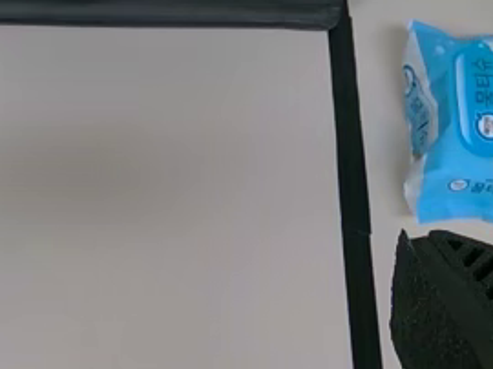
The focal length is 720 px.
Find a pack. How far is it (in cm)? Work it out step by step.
Position in the image: (479, 167)
Opposite edges: (478, 37), (478, 218)
Apparent size = 218 - 37 = 181 px
Real size ≈ 11.9 cm
Distance = focal length * real size / apparent size = 720 * 11.9 / 181 = 47.3 cm
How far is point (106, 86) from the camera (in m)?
0.511
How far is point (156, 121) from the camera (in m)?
0.499
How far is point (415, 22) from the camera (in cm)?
49.3
